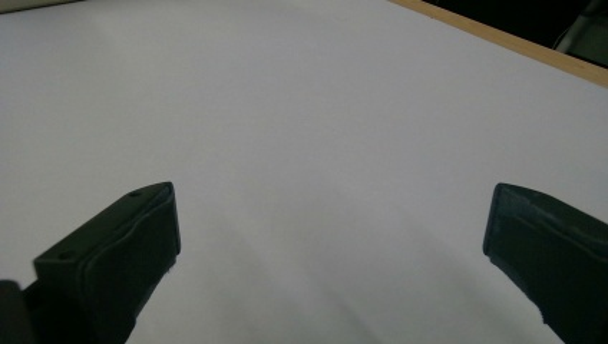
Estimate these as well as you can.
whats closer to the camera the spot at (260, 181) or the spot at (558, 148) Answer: the spot at (260, 181)
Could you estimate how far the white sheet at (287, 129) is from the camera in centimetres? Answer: 21.2 cm
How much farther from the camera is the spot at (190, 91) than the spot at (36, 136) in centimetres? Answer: 4.2 cm
